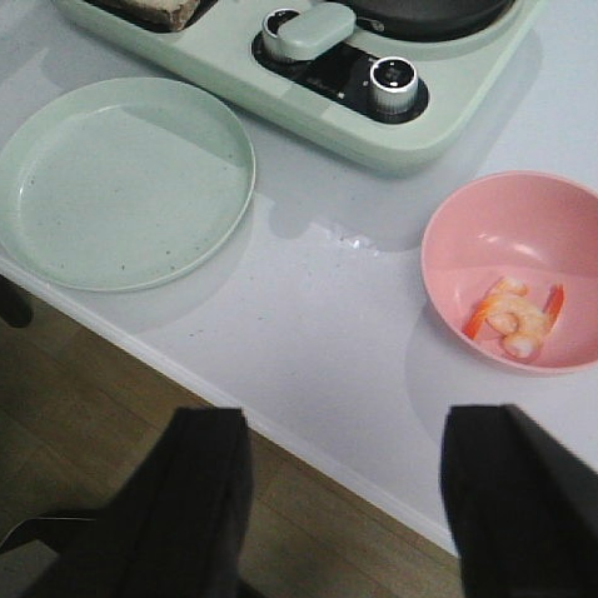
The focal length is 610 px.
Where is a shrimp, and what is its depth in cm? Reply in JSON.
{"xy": [524, 325], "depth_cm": 38.7}
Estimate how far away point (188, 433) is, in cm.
10.1
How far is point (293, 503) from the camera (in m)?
1.085
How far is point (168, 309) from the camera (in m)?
0.413
